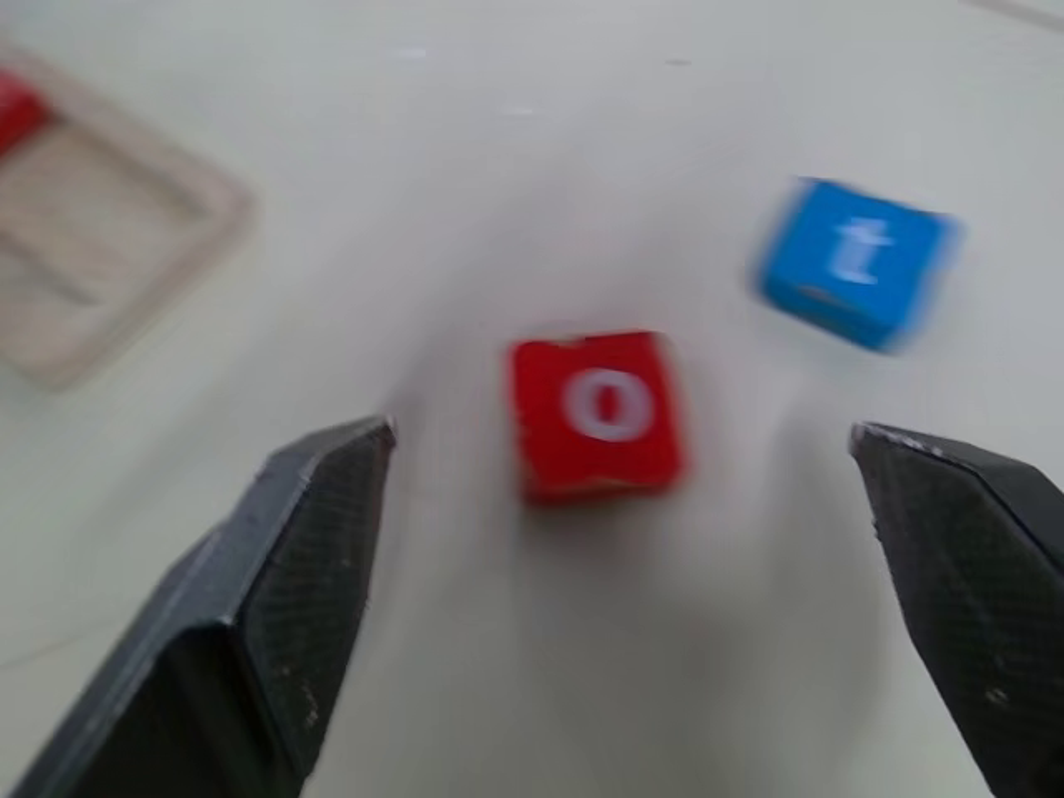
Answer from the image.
<question>I'm about to grab the blue block. How wide is it, in cm? Round it. Return JSON.</question>
<answer>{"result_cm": 3}</answer>
<question>From the camera, how far is the blue block, in cm? Round it. Return JSON.</question>
<answer>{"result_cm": 13}</answer>
